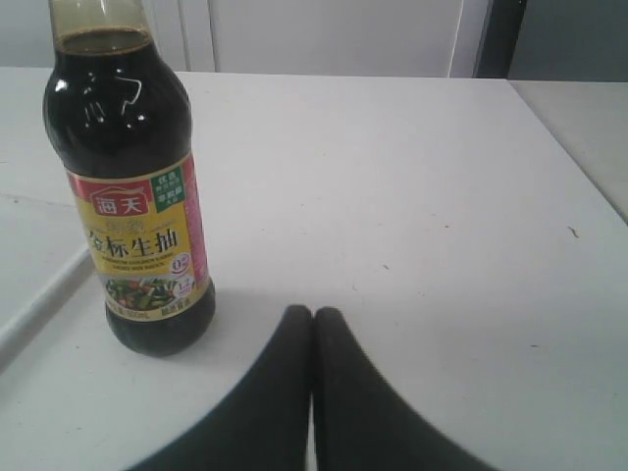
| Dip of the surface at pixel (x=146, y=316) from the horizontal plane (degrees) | 88° |
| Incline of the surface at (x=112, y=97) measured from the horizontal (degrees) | 54° |
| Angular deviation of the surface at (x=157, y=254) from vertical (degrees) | 1° |
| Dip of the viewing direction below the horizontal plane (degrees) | 39° |
